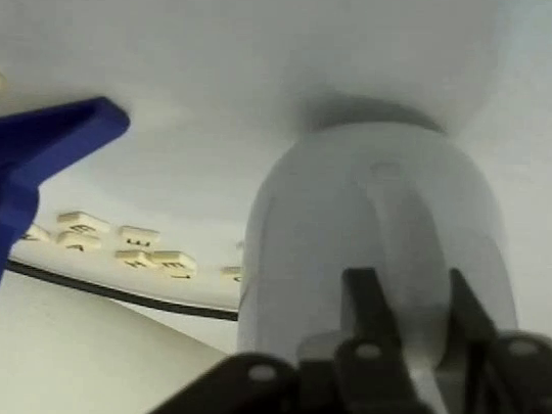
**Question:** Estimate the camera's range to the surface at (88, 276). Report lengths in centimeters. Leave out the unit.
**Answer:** 43.9

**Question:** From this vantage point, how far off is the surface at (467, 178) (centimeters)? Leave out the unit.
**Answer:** 19.1

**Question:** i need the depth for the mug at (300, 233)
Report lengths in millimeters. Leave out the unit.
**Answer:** 184

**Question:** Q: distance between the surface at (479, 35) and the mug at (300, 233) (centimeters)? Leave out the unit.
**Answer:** 6.4

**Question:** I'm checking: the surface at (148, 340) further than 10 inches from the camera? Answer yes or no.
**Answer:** Yes

